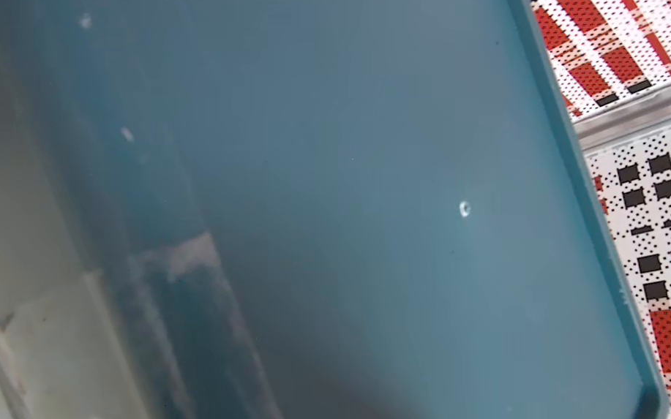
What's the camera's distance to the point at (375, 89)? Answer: About 11.8 cm.
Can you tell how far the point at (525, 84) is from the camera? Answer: About 18.8 cm.
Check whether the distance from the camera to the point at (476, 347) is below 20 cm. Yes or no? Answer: Yes.
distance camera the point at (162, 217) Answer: About 6.0 cm.
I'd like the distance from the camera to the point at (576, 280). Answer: About 17.8 cm.
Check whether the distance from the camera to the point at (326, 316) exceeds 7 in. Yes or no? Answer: No.
